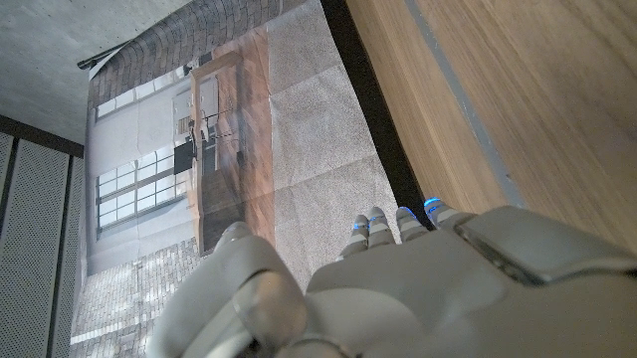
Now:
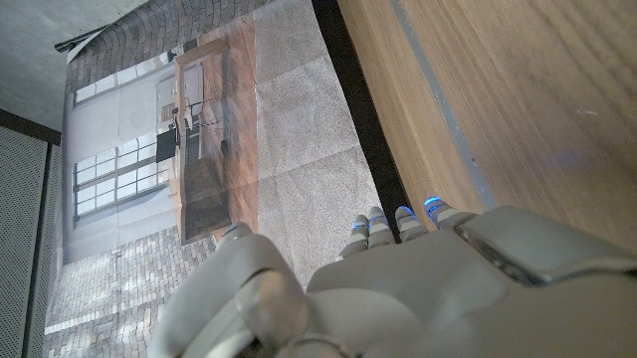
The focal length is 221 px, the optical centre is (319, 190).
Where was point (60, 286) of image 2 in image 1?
[84, 297]
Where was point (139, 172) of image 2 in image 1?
[158, 184]
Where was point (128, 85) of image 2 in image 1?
[147, 99]
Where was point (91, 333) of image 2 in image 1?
[114, 344]
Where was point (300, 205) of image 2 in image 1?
[317, 216]
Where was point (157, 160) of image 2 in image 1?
[175, 172]
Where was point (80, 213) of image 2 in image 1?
[102, 225]
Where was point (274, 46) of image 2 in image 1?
[287, 56]
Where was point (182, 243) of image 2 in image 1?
[201, 254]
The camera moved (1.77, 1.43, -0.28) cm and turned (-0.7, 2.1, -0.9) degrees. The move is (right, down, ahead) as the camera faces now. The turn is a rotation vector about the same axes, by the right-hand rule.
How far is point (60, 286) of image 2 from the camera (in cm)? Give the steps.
Same point in image 1: (84, 297)
Lens distortion: small, but non-square pixels can throw off triangulation
Estimated depth ≈ 52.0 cm
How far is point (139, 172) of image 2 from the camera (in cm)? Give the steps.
Same point in image 1: (158, 184)
Lens distortion: small
Without the rotation = (158, 184) rotated by (0.7, -2.1, 0.9) degrees = (145, 178)
Disparity in x = 145 - 139 = 6 px, too small to triangulate
Estimated depth ≈ 55.9 cm
